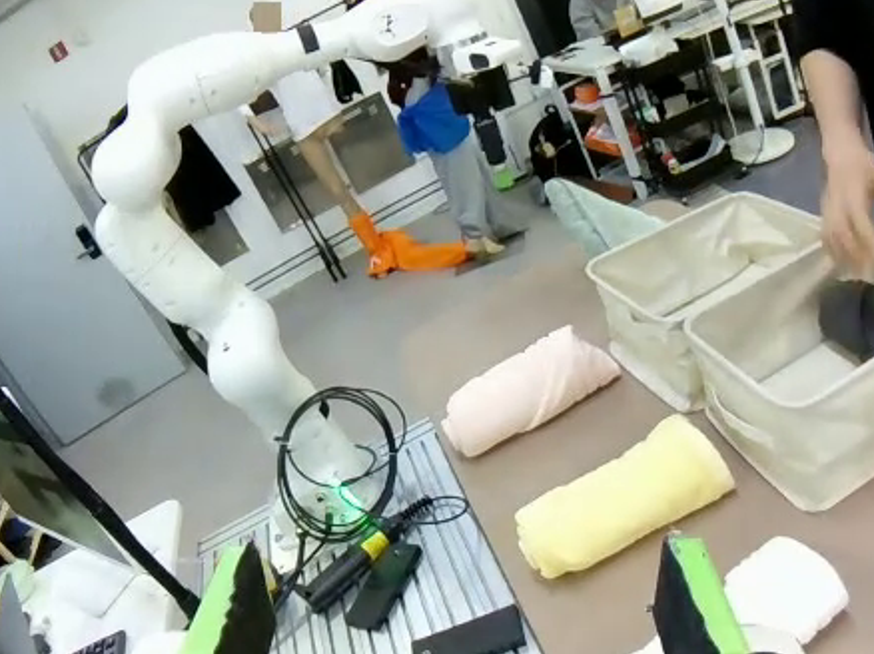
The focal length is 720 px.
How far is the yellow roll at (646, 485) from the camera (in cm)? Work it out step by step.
Real span ≈ 22.1 cm
Edges: (525, 558), (714, 445)
Apparent span = √((714 - 525)² + (558 - 445)²) = 220 px
Depth = focal length × real span / apparent span = 720 × 22.1 / 220 = 72.3 cm
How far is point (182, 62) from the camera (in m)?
0.869
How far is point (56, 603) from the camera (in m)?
1.179
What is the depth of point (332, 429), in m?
1.143
